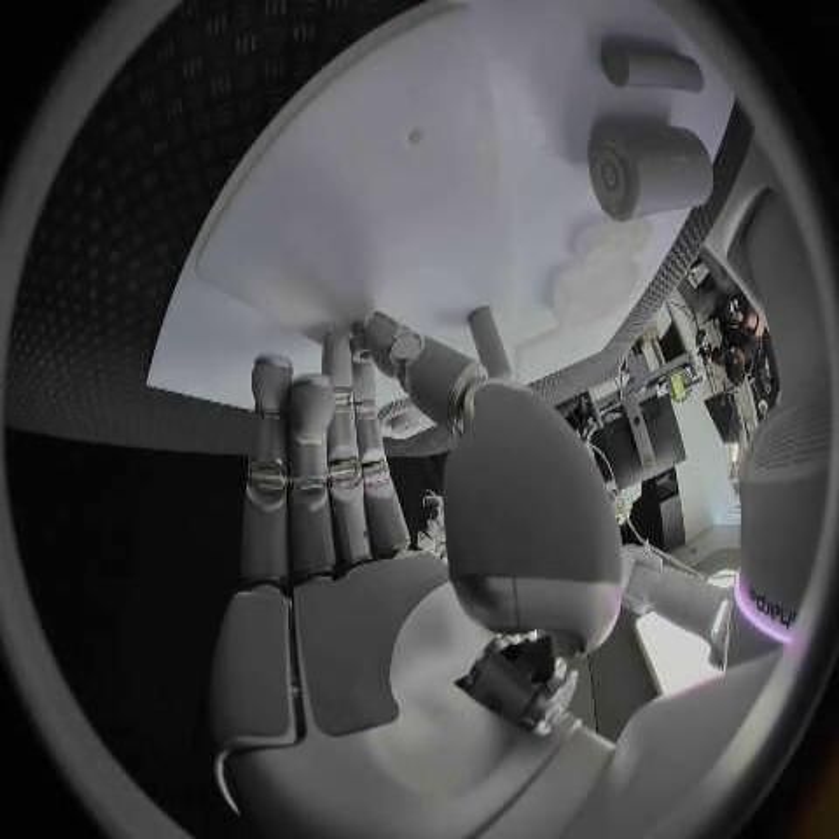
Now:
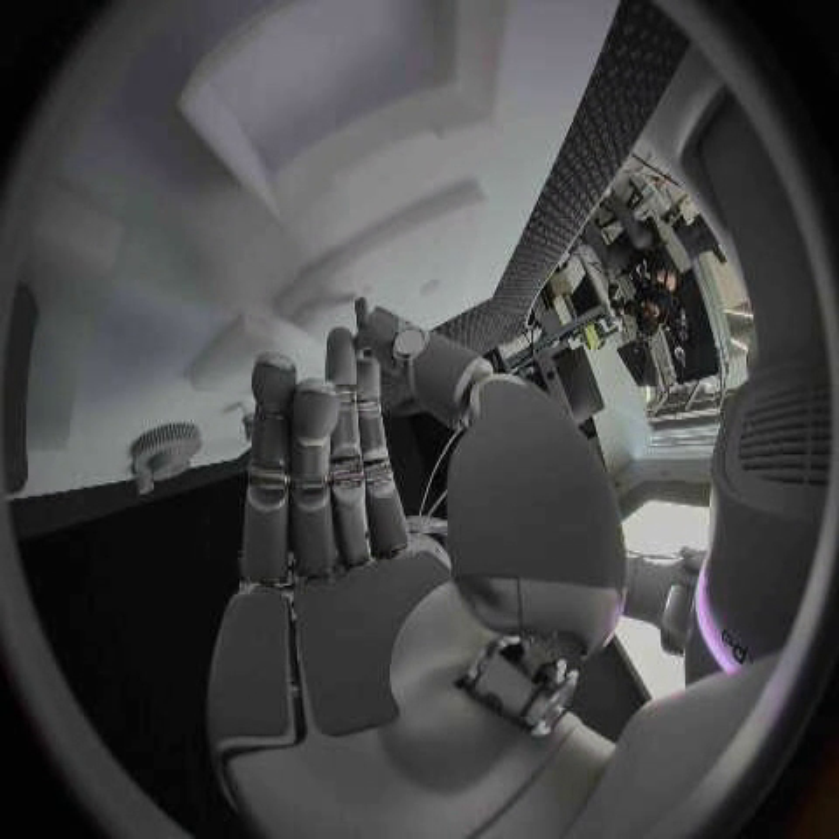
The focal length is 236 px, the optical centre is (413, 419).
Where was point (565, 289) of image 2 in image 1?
[653, 335]
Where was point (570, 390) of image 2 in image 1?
[654, 438]
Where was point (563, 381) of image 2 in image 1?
[648, 428]
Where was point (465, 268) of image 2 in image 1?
[593, 338]
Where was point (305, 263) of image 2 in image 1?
[540, 334]
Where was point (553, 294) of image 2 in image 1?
[641, 340]
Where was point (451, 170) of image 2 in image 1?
[602, 304]
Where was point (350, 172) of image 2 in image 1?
[573, 308]
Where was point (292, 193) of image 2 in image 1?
[555, 312]
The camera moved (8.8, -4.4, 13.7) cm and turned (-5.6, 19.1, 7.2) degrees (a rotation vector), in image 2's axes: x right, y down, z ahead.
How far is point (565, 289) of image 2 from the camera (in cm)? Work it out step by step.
Same point in image 1: (653, 335)
Lens distortion: too large to triangulate
Depth by eye ≈ 114.9 cm
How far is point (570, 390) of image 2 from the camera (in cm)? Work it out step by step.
Same point in image 1: (654, 438)
Lens distortion: too large to triangulate
Depth by eye ≈ 122.0 cm
